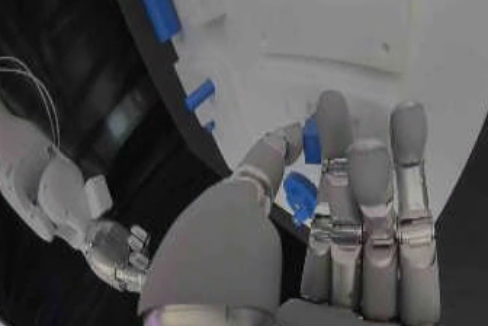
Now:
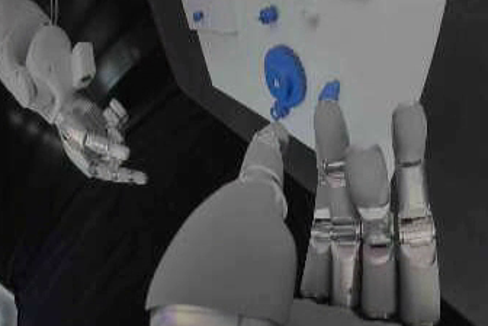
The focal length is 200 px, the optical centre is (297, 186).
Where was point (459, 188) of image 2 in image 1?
[459, 288]
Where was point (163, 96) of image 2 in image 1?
[172, 146]
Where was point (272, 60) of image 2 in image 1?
[292, 189]
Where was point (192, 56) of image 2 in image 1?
[203, 137]
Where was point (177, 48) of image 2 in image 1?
[186, 125]
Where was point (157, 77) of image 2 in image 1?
[165, 129]
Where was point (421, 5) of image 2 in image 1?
[434, 189]
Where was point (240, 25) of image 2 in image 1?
[254, 142]
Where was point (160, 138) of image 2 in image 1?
[175, 192]
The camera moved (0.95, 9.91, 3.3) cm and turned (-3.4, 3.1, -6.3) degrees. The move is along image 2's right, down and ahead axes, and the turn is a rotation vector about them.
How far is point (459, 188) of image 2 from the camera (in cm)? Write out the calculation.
In image 1: (459, 288)
Lens distortion: too large to triangulate
Depth ≈ 15.2 cm
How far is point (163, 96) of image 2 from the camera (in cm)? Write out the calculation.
In image 1: (172, 146)
Lens distortion: too large to triangulate
Depth ≈ 112.9 cm
